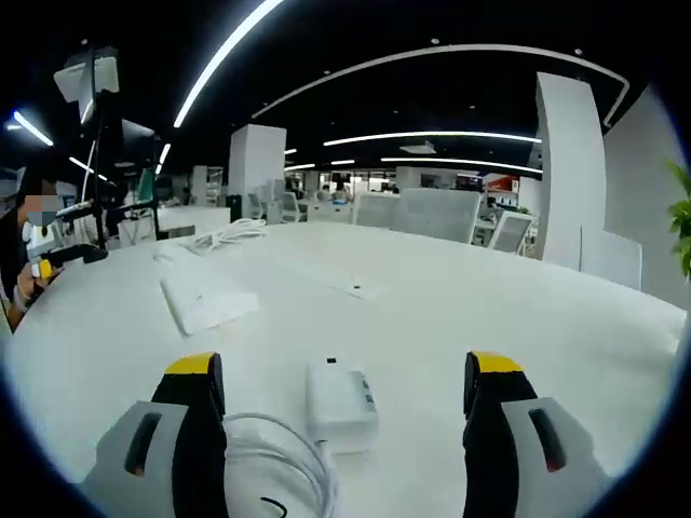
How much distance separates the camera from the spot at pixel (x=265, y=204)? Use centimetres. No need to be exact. 402cm
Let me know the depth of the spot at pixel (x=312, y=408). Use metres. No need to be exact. 0.09m
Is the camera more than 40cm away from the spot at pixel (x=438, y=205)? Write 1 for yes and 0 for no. 1
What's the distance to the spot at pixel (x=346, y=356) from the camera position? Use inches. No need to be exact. 8in
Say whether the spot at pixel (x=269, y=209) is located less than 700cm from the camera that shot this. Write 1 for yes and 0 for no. 1
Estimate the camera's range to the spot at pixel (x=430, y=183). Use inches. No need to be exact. 170in
